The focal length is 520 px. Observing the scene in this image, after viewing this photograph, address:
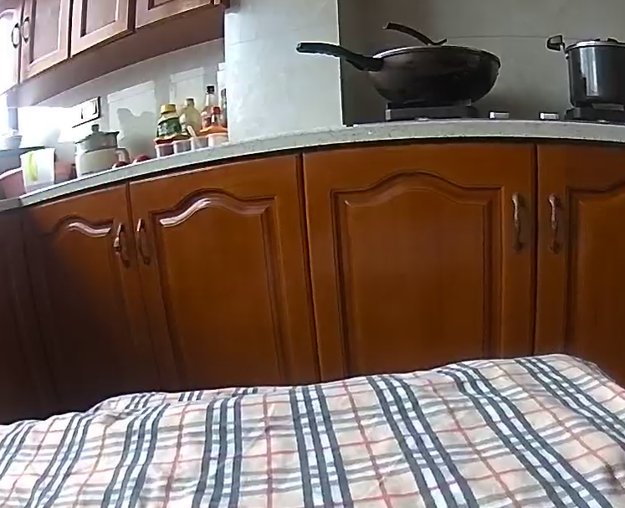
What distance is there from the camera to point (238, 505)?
32.1 cm

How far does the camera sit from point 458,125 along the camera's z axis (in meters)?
0.914

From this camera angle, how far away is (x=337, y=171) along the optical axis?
1.021 m

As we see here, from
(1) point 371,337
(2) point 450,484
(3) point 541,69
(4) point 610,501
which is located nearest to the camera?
(4) point 610,501

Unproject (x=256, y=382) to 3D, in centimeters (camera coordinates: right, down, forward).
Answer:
(-13.3, 29.0, 116.5)

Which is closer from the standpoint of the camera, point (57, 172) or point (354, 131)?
point (354, 131)

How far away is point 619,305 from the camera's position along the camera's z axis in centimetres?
87.0

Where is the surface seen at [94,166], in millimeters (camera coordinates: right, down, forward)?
(-771, -339, 1705)

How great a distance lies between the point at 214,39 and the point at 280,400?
1516 millimetres

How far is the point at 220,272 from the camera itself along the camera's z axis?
3.772 feet

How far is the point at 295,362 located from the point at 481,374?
2.258 ft

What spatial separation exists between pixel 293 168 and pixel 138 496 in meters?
0.799

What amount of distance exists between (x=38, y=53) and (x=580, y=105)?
172.4 centimetres

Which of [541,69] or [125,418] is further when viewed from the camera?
[541,69]

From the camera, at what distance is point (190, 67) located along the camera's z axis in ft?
5.637

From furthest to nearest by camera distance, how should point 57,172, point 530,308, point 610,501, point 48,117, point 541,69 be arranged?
point 48,117, point 57,172, point 541,69, point 530,308, point 610,501

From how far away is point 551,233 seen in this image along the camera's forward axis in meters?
0.897

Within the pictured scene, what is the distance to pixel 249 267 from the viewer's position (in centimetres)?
112.2

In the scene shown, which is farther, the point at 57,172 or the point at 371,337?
the point at 57,172

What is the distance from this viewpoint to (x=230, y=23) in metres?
1.372

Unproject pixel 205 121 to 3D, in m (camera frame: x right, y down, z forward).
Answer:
(-0.351, -0.436, 1.624)

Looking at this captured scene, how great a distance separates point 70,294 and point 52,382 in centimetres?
30.6

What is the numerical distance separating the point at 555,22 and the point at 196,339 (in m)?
1.319
